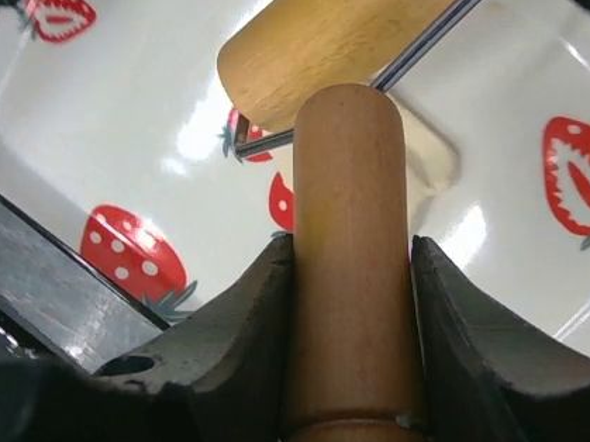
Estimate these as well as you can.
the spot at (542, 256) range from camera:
282 mm
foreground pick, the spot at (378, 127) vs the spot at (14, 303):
The spot at (378, 127)
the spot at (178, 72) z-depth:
314 mm
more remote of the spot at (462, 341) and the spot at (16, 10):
The spot at (16, 10)
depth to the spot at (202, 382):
69 mm
